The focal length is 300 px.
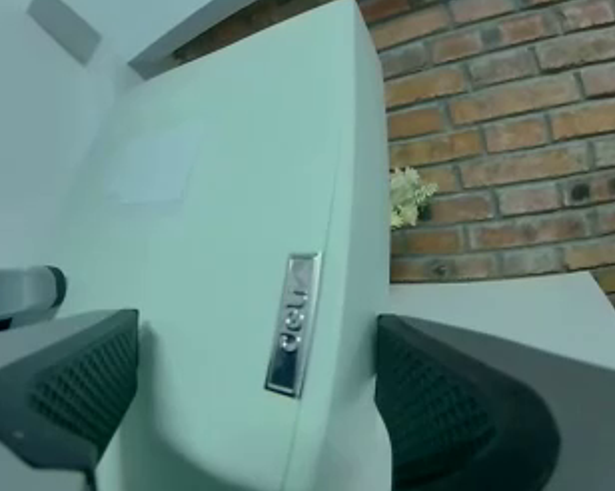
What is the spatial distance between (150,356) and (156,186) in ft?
0.210

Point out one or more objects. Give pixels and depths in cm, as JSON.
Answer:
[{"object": "small metal tag", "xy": [292, 324], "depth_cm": 7.8}, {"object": "folder", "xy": [226, 262], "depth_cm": 9.3}]

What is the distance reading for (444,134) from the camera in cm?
50.8

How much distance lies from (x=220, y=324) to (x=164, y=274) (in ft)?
0.099

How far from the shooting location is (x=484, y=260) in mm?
558

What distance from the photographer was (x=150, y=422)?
0.085m

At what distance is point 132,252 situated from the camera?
0.352 feet

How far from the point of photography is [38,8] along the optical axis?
0.414m

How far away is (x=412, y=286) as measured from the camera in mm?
630

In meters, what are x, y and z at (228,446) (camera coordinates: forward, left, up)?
(0.074, 0.018, -0.053)

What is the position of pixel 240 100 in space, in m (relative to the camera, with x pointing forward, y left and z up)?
(0.105, 0.025, 0.055)

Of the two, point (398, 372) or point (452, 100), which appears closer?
point (398, 372)

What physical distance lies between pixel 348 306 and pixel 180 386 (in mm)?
54

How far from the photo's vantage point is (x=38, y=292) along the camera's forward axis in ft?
0.430

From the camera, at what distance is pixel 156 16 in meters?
0.498

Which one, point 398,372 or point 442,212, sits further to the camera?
point 442,212

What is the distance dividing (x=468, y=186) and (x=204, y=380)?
0.563 meters
